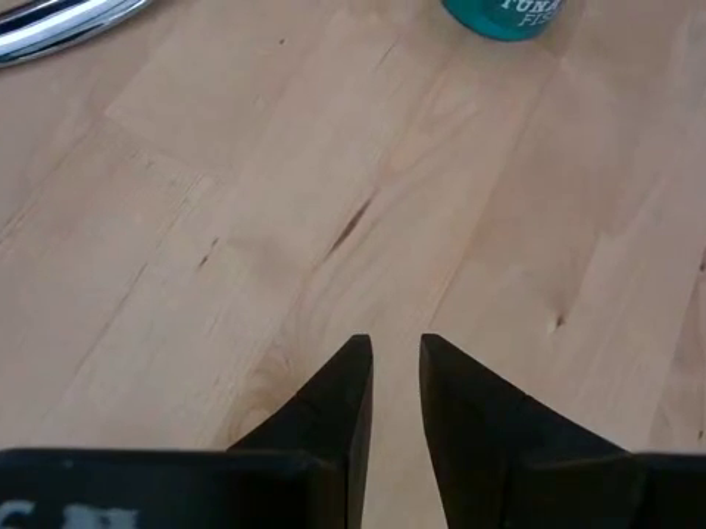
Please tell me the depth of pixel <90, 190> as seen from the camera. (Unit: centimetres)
About 16cm.
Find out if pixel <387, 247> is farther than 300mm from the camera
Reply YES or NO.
NO.
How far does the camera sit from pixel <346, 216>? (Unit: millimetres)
About 177mm.
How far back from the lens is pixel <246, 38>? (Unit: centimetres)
About 19cm.
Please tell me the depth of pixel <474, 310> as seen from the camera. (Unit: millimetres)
About 177mm.
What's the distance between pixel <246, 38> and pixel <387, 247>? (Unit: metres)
About 0.10m.
